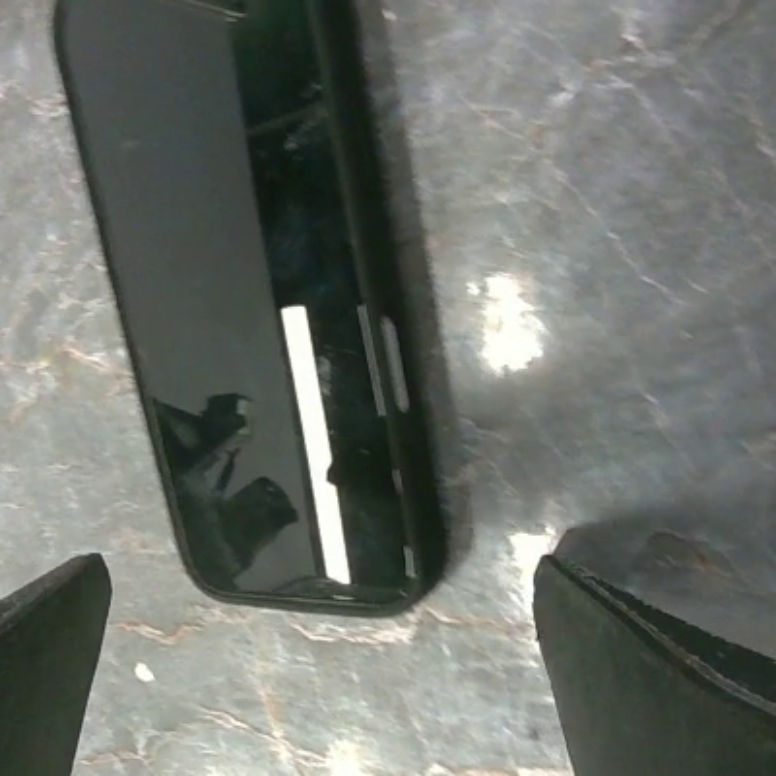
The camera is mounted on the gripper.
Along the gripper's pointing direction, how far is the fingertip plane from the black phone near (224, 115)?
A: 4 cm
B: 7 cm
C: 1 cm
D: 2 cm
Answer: B
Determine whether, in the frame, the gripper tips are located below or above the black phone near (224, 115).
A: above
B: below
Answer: B
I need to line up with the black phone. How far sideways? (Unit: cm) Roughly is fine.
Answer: Left: 2 cm.
